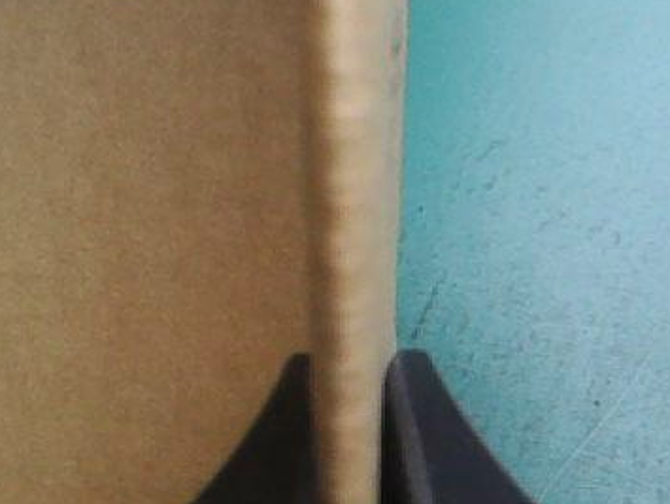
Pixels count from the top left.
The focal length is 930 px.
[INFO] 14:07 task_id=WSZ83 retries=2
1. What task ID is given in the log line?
WSZ83
2. Find the distance between the surface at x=570, y=187 and the camera.
41.6 cm.
3. Tell me the distance from the camera to the teal-green cover seen at x=652, y=240.
40.2 cm.
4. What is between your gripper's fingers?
The edge of some brown cardboard
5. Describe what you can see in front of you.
A brown cardboard surface fills the left side, and its pale, slightly ridged edge runs down the middle between two dark gripper fingers. On the right is a blue-green surface with small dark marks and scratches.
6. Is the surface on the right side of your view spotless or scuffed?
Scuffed
7. The surface at x=17, y=484 is how far from the camera?
19.0 cm.
